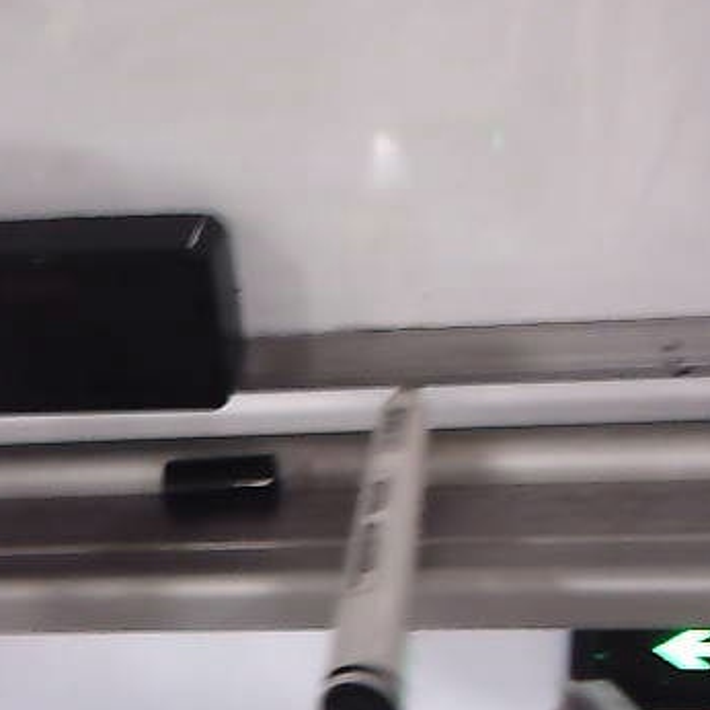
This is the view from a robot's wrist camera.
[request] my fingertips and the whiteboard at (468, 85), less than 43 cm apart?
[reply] yes
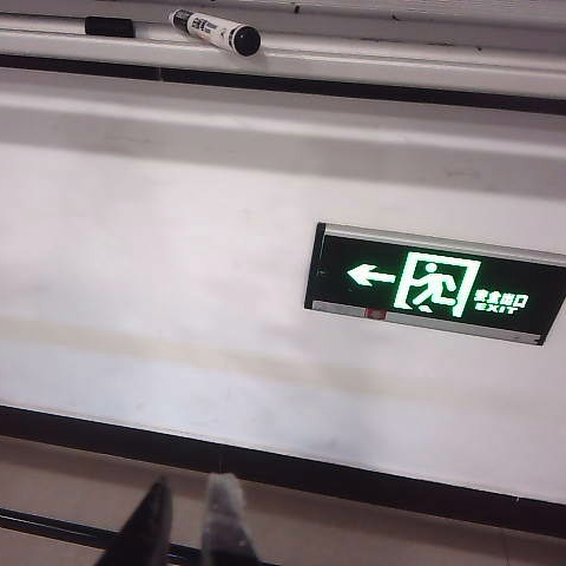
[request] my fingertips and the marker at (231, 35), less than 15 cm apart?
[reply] no
